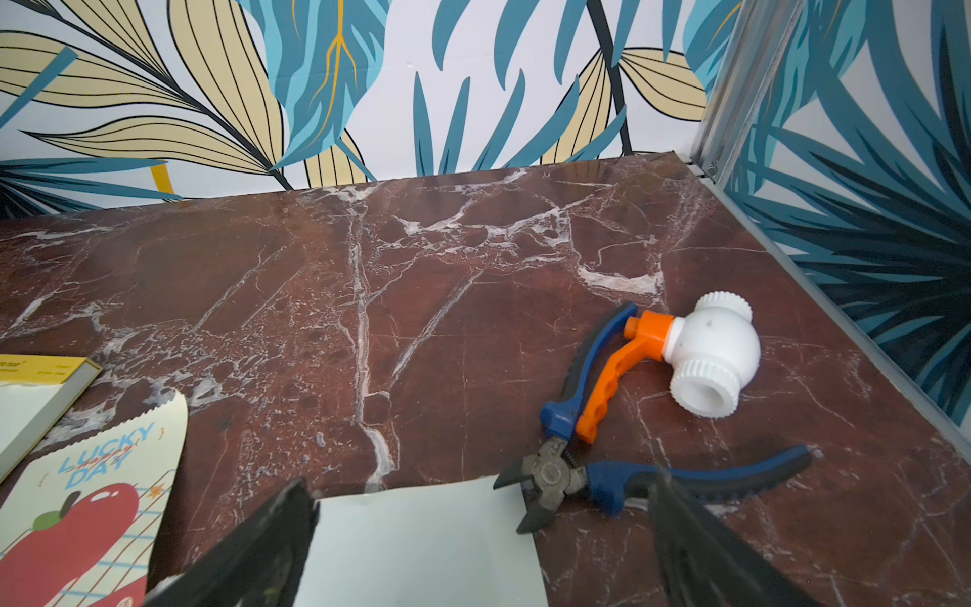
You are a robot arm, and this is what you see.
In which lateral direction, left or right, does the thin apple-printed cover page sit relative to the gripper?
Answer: Left.
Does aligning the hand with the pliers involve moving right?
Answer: yes
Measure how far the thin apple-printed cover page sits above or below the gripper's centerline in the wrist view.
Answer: Move 9.0 centimetres down.
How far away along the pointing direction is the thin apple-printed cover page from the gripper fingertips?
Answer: 5.3 centimetres in the pointing direction.
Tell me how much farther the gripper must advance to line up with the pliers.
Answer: Looks like 4.5 centimetres.
